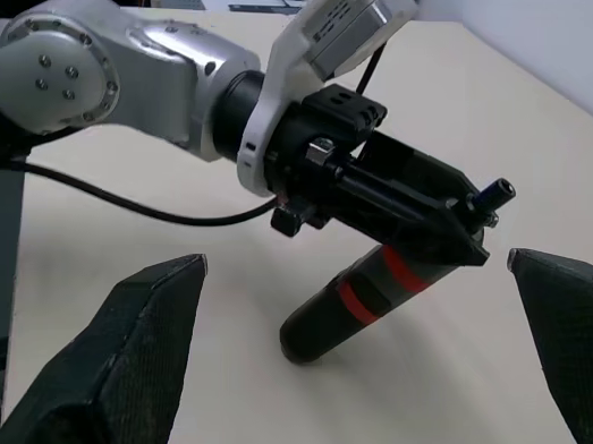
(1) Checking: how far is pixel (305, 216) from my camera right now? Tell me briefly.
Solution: It's roughly 20.7 cm from the lens.
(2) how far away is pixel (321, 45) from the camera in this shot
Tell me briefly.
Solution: I'd estimate 18.0 cm.
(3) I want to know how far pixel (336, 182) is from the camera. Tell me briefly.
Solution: Somewhere near 19.2 cm.
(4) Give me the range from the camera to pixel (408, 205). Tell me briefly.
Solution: 17.8 cm from the camera.
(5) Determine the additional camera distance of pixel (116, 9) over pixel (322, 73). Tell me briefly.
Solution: 3.9 cm behind.
